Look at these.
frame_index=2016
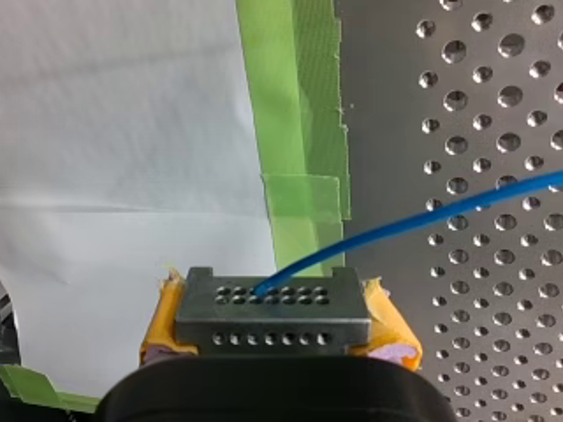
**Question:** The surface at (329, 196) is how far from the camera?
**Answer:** Estimated at 262 millimetres.

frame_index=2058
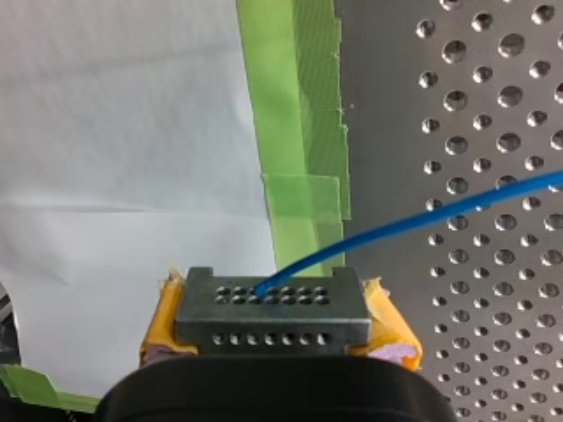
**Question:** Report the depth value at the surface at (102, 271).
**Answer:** That's 367 millimetres.

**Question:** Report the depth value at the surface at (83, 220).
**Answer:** The surface at (83, 220) sits about 345 millimetres away.

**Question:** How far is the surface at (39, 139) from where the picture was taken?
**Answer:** Roughly 318 millimetres from the viewpoint.

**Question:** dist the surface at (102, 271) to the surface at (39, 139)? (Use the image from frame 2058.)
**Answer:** Roughly 101 millimetres.

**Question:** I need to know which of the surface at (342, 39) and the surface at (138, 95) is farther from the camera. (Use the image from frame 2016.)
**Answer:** The more distant is the surface at (138, 95).

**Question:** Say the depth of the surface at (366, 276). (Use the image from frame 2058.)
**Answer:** Maybe 287 millimetres.

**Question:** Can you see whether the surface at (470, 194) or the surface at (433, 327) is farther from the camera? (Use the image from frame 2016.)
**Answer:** I'd go with the surface at (433, 327).

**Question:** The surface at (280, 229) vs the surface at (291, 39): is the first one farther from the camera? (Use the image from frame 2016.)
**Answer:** Yes

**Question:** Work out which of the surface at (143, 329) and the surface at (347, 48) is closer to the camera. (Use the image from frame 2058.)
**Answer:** The surface at (347, 48) is closest.

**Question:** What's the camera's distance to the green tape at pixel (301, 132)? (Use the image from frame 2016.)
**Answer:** It's roughly 247 millimetres from the lens.

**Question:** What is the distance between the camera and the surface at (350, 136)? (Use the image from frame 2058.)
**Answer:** Roughly 242 millimetres from the viewpoint.

